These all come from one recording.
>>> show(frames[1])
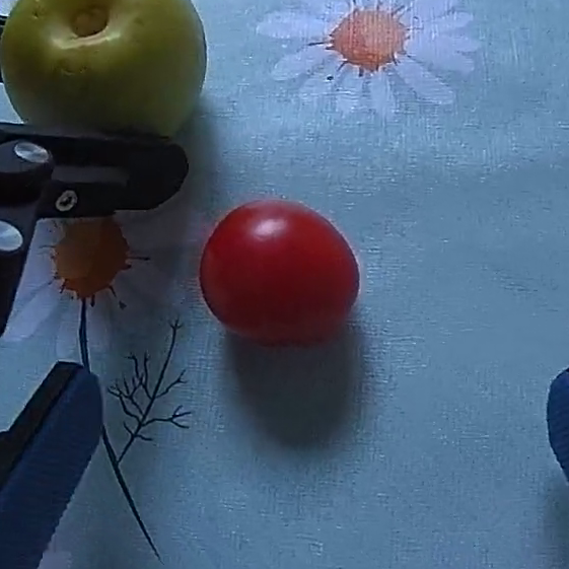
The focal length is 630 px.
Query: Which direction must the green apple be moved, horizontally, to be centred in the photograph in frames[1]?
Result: Right.
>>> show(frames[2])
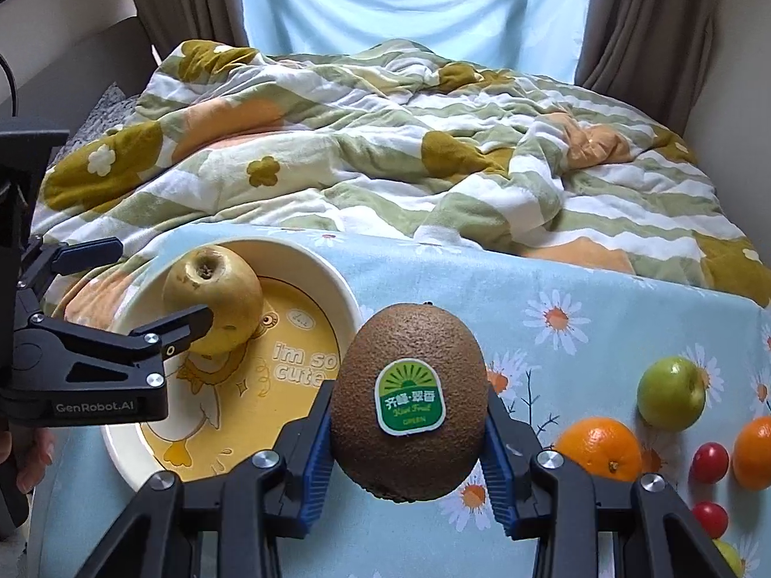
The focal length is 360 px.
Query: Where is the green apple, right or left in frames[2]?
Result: Right.
